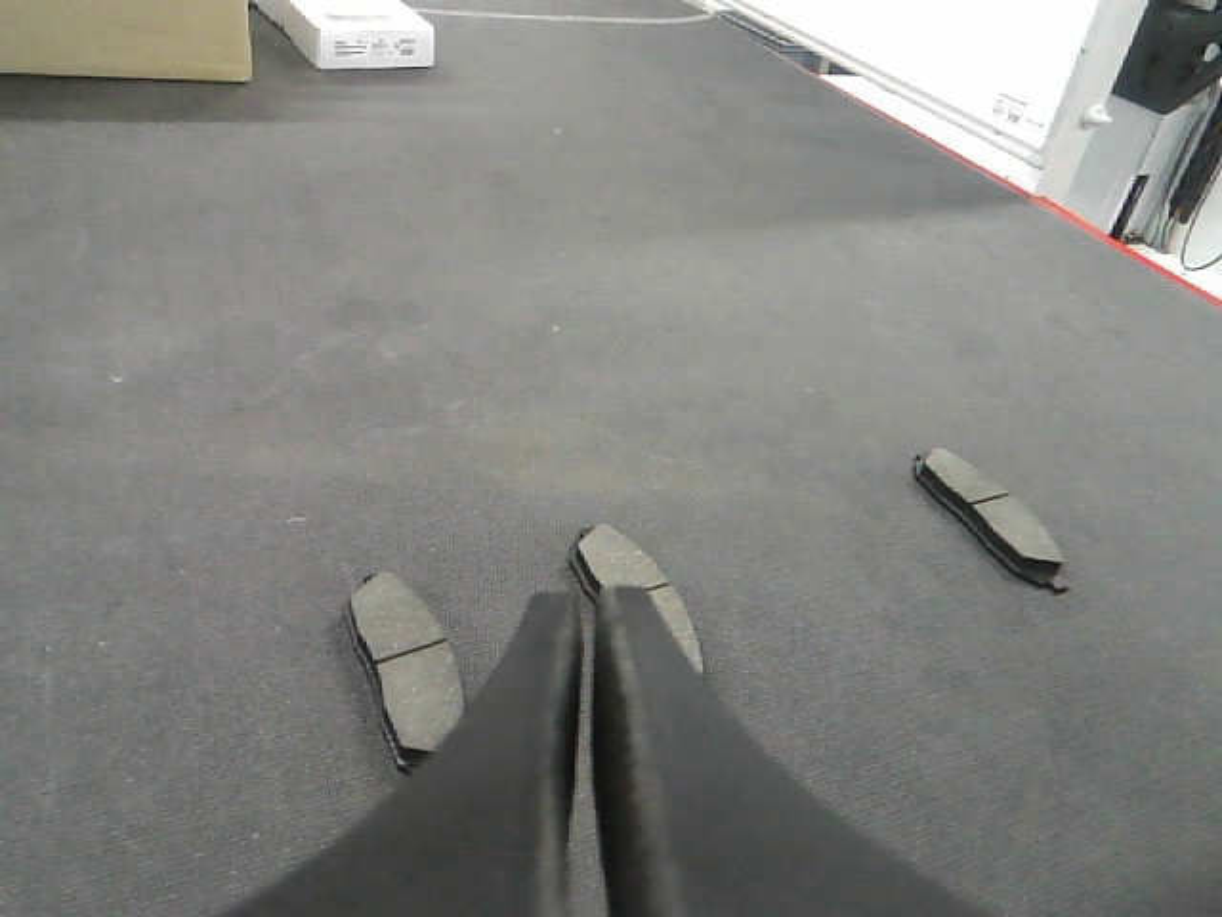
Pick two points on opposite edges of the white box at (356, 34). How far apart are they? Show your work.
Physical size ≈ 16.9 cm
Endpoints: (289, 34), (434, 34)
Size in pixels = 434 - 289 = 145 px
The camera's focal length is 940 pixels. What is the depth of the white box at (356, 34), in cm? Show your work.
Depth = focal length · physical size / size in pixels = 940 · 16.9 / 145 = 109.6 cm
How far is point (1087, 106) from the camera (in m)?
0.993
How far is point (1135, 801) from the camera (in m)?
0.408
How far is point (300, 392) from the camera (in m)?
0.563
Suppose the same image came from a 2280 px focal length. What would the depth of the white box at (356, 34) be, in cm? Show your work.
Depth = focal length · physical size / size in pixels = 2280 · 16.9 / 145 = 265.7 cm
